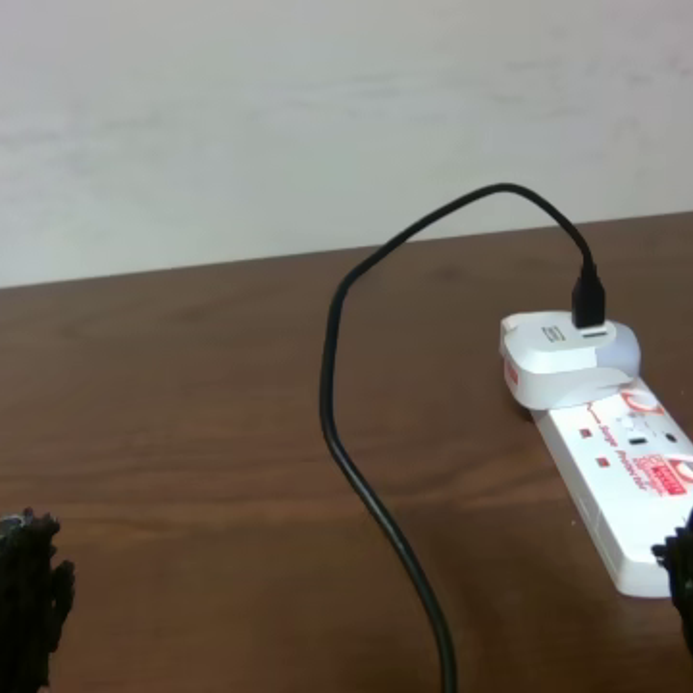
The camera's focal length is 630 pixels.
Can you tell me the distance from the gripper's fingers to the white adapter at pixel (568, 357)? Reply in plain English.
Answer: Distance from the claw tips to the white adapter at pixel (568, 357) is estimated at 10.2 inches.
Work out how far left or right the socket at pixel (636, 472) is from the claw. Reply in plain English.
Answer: Relative to the jaws, the side-to-side position of the socket at pixel (636, 472) is 5.2 inches right.
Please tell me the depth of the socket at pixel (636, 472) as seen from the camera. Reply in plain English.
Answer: From where the picture was taken, the socket at pixel (636, 472) is about 11.4 inches away.
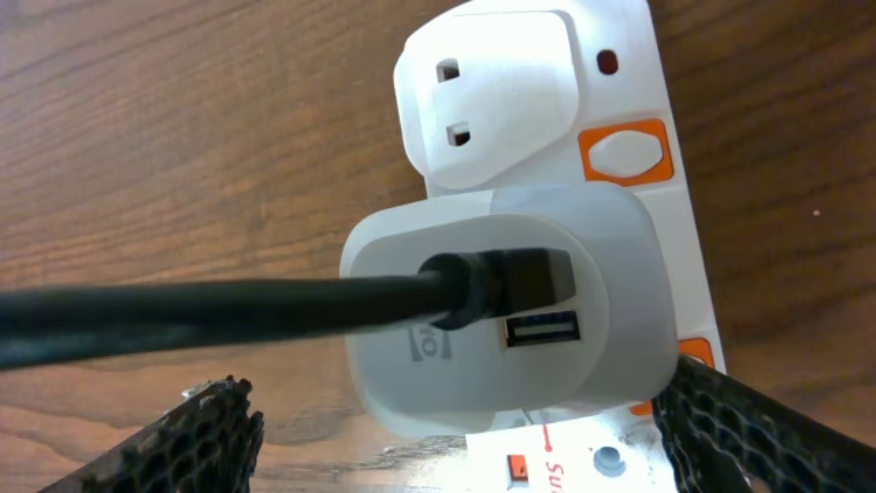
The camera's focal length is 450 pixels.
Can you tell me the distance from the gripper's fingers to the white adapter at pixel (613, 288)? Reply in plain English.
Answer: Distance from the claw tips to the white adapter at pixel (613, 288) is estimated at 1.8 inches.
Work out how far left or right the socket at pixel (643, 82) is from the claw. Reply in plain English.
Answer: Relative to the jaws, the side-to-side position of the socket at pixel (643, 82) is 2.0 inches right.
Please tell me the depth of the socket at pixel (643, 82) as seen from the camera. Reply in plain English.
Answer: From where the picture was taken, the socket at pixel (643, 82) is about 4.3 inches away.
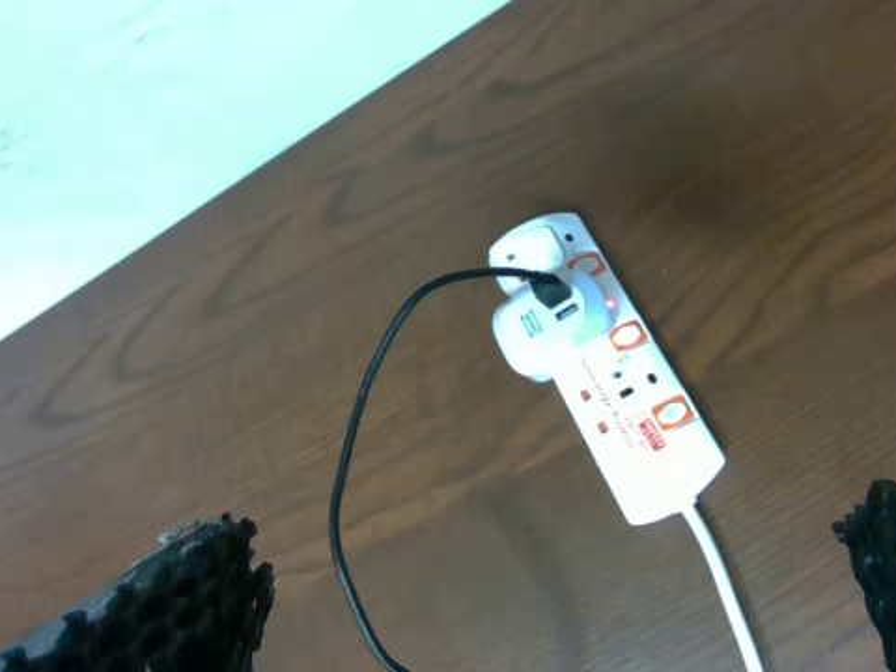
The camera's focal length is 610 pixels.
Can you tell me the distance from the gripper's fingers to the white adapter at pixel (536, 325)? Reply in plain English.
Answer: Distance from the claw tips to the white adapter at pixel (536, 325) is estimated at 10.2 inches.
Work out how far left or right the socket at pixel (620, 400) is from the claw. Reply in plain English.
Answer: Relative to the jaws, the side-to-side position of the socket at pixel (620, 400) is 2.1 inches right.
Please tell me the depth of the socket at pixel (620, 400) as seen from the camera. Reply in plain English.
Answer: From where the picture was taken, the socket at pixel (620, 400) is about 14.2 inches away.
